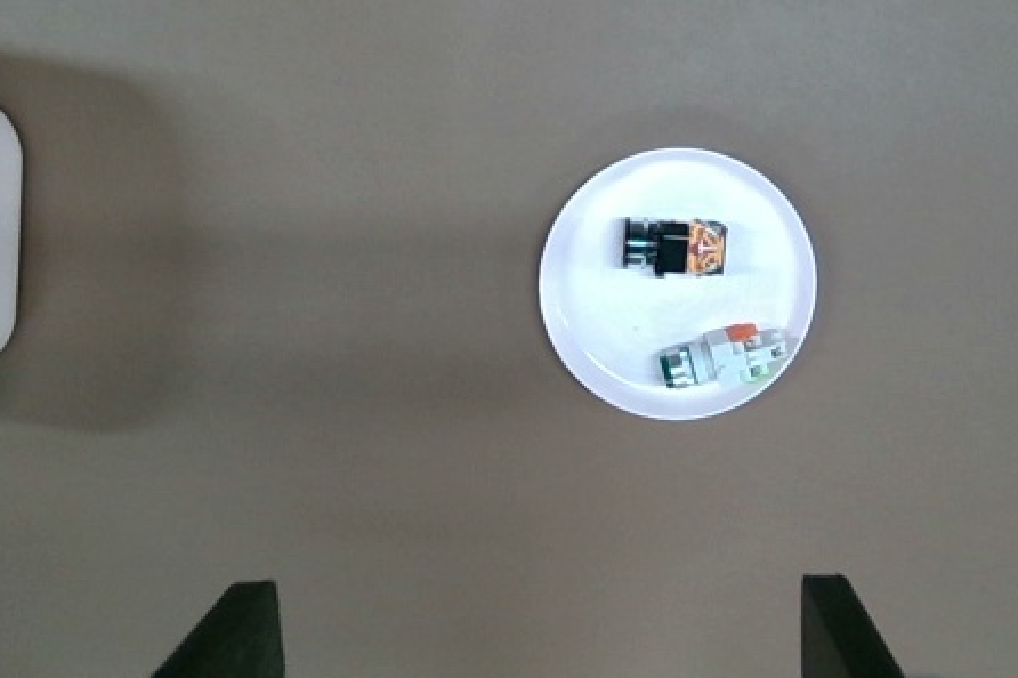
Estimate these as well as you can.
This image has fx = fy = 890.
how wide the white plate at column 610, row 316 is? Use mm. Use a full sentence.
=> The white plate at column 610, row 316 has a width of 186 mm.
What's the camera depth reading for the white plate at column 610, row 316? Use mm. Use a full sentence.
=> Seen from the camera, the white plate at column 610, row 316 lies at a depth of 609 mm.
